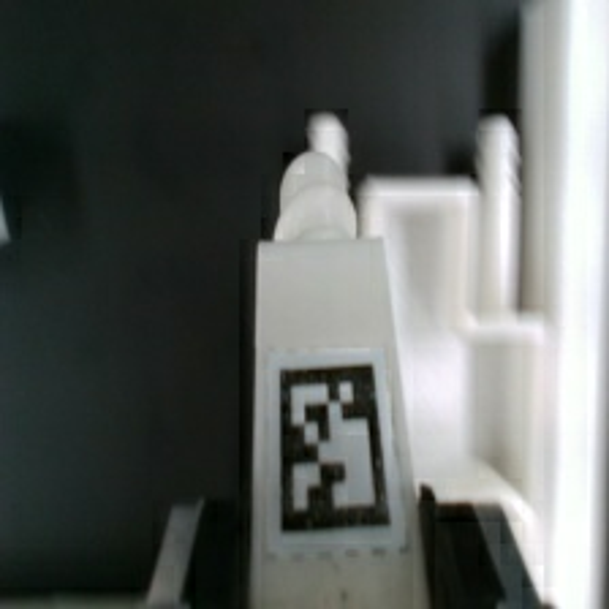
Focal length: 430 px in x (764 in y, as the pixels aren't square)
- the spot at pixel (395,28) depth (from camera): 19 cm
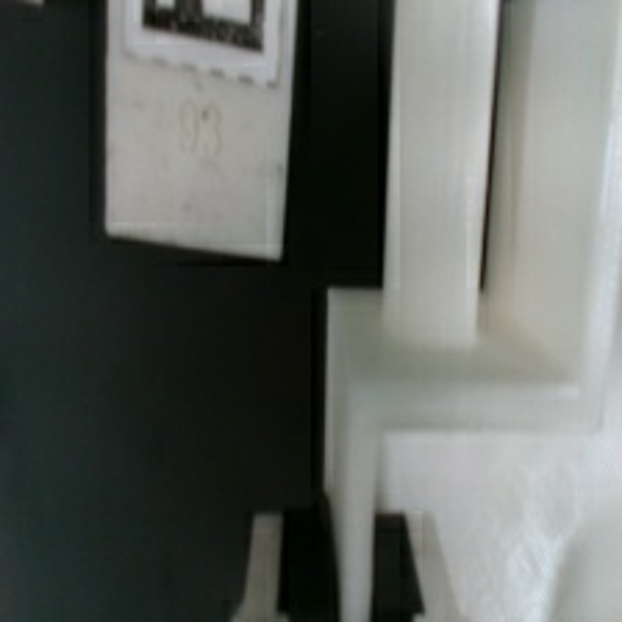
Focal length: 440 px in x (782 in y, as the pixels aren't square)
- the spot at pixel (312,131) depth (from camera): 11 cm
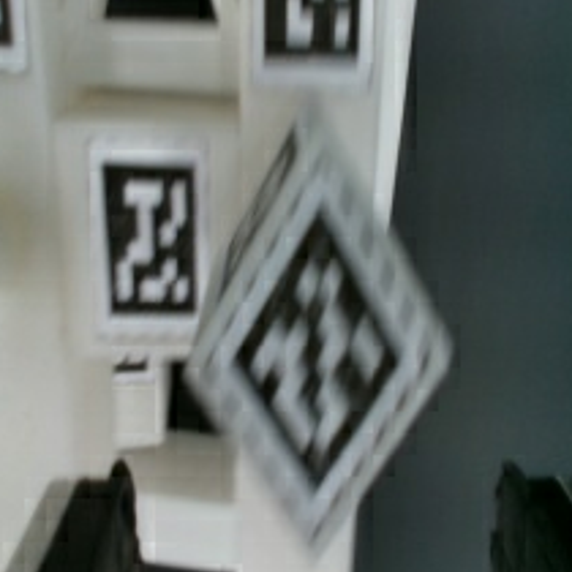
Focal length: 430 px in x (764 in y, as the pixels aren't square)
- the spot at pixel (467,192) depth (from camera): 20 cm
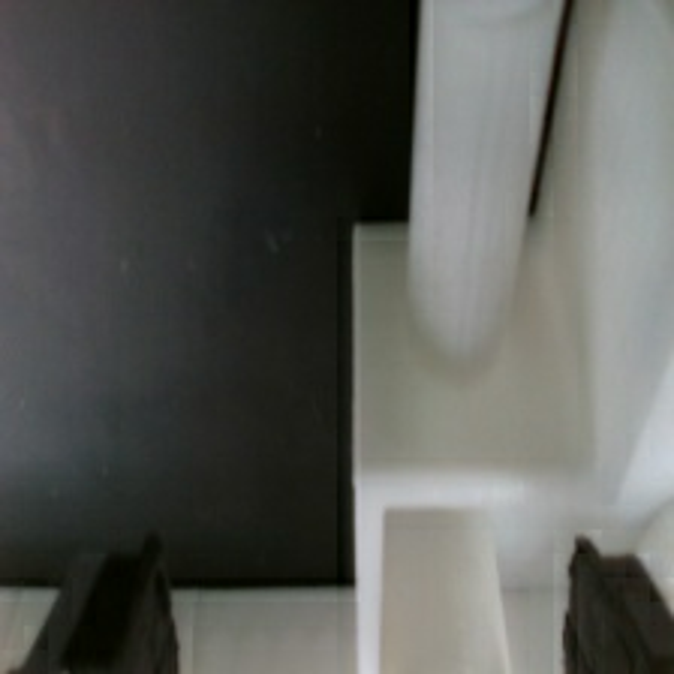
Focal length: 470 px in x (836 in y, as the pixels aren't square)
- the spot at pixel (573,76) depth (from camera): 7 cm
